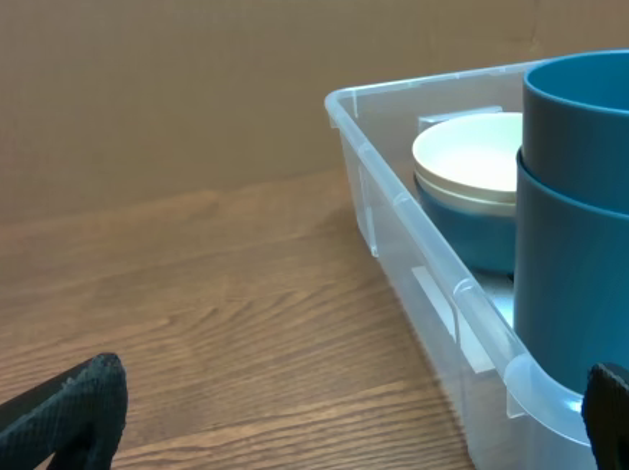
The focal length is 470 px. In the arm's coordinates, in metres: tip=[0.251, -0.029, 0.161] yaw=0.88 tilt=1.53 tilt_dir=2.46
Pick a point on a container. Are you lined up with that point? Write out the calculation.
Container: at (516, 407)
Spot straight below the gripper: below the picture
Error right in the picture ≈ 0.047 m
Error up in the picture ≈ 0.035 m
Picture right, in the arm's axes = (cos(yaw), sin(yaw)) = (cos(0.88), sin(0.88)) = (0.637, 0.771)
Picture up, in the arm's axes = (-sin(yaw), cos(yaw)) = (-0.771, 0.637)
Move = error right · picture right + error up · picture up = 0.047 · (0.637, 0.771) + 0.035 · (-0.771, 0.637) = (0.003, 0.059) m
Target = tip + move = (0.251, -0.029) + (0.003, 0.059) = (0.254, 0.030) m
Length of the move = √(0.003² + 0.059²) = 0.059 m
Lined up (within 0.02 m)? 0.059 ≥ 0.02, so no
